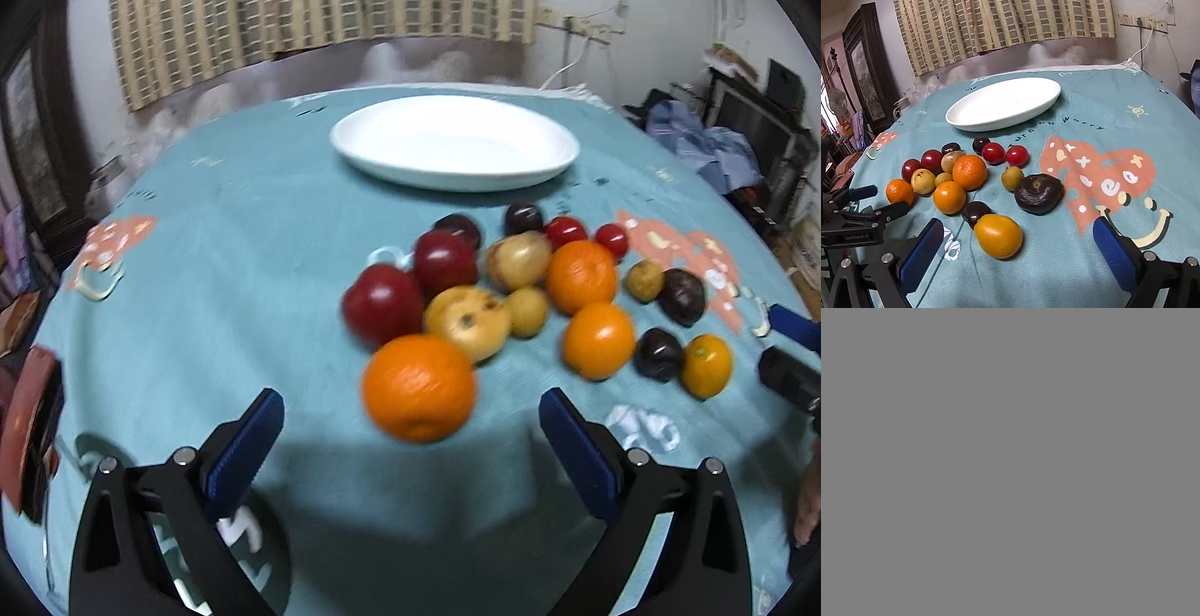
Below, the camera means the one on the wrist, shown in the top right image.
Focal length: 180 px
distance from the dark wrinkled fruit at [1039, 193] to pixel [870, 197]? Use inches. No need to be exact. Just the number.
13
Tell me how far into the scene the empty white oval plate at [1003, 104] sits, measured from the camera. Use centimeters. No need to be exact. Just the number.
41
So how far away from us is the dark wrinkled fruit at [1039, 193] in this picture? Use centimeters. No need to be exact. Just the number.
16
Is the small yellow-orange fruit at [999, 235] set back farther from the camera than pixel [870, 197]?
No.
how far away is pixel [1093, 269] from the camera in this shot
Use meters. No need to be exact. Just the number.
0.11
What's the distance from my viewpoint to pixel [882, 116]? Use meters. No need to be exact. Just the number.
1.44
